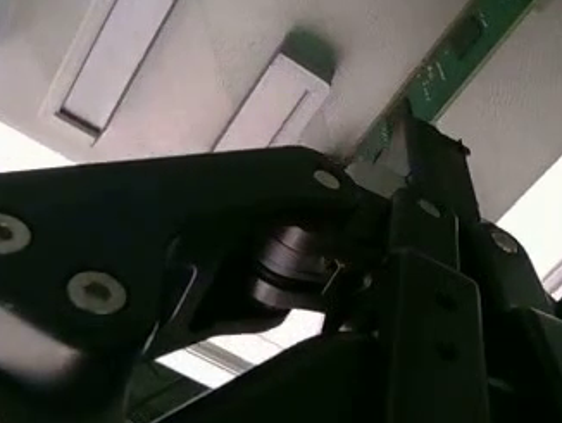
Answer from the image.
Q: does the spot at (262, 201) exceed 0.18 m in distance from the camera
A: no
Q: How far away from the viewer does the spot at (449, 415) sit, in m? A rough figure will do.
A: around 0.07 m
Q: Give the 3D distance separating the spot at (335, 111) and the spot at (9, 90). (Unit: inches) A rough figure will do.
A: around 4 in
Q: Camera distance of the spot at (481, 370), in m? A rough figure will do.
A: around 0.08 m
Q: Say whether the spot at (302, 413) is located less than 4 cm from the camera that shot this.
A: no
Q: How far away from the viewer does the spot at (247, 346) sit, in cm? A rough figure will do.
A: around 28 cm
